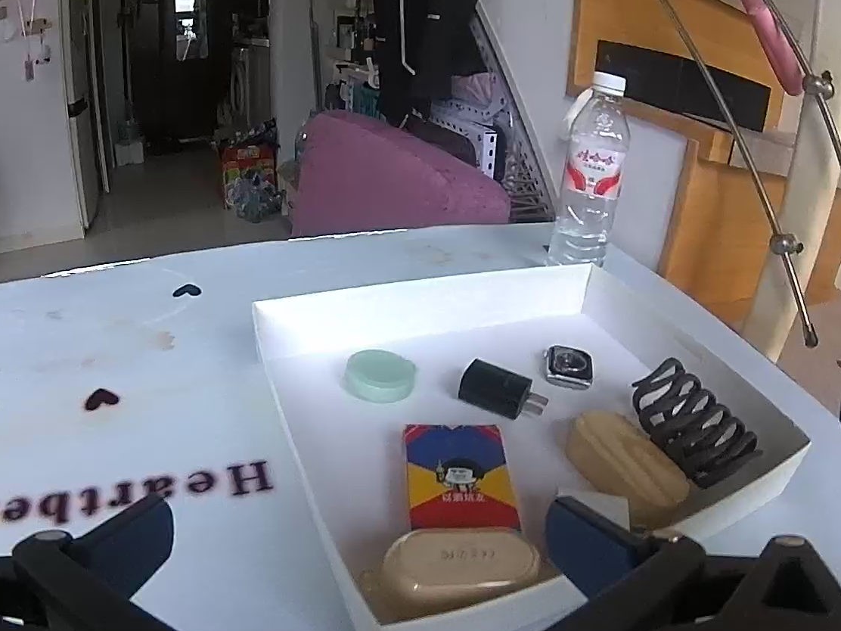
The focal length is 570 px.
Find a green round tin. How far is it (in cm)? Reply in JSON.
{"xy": [379, 376], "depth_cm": 37.4}
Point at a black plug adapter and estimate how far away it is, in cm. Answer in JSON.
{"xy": [492, 390], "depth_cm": 35.9}
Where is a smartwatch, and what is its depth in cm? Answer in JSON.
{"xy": [569, 365], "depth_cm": 39.9}
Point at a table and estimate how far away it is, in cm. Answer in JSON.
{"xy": [20, 393], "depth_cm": 37.0}
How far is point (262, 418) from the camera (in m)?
0.362
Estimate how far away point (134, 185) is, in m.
3.208
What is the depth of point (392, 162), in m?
0.924
